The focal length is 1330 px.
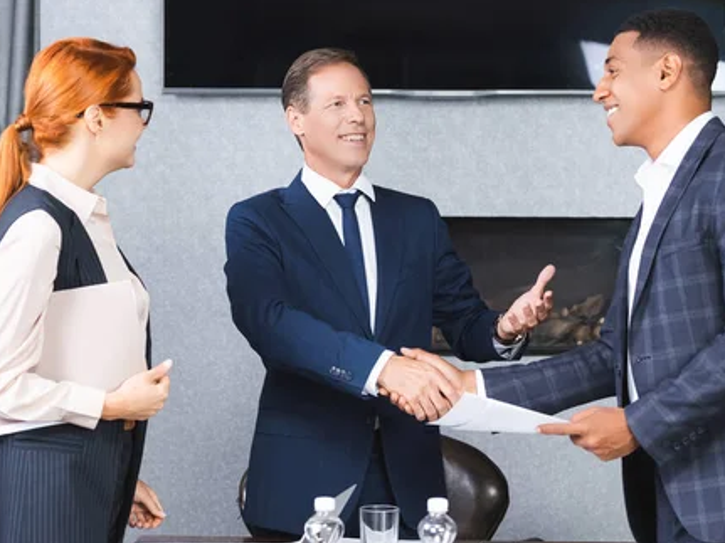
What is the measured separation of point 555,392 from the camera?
2.86 m

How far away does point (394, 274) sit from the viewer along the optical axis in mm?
2876

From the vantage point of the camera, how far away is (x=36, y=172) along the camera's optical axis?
244 cm

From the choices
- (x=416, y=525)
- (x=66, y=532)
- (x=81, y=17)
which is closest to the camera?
(x=66, y=532)

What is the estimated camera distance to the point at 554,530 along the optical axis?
4.25 meters

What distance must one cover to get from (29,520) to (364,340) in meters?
0.76

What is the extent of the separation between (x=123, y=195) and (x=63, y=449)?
6.42ft

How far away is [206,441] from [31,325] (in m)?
2.04

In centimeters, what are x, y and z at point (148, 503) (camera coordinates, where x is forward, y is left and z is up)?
(268, 43, -47)

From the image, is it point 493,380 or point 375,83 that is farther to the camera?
point 375,83

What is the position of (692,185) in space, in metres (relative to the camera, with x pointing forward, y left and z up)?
(2.41, -0.59, 0.15)

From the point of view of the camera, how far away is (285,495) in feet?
9.02

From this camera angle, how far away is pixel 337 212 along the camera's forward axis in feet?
9.59

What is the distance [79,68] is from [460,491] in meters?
1.54

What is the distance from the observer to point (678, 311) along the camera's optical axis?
2.39 m

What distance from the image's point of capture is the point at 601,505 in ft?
13.9

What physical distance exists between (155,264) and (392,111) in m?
0.89

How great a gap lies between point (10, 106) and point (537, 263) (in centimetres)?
175

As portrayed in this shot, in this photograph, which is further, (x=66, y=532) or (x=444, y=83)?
(x=444, y=83)

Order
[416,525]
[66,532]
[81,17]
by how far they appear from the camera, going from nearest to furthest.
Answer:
[66,532] < [416,525] < [81,17]

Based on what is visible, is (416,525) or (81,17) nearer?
(416,525)

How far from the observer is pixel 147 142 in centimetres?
419

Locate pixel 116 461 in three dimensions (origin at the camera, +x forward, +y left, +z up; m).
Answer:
(2.43, 0.45, -0.35)
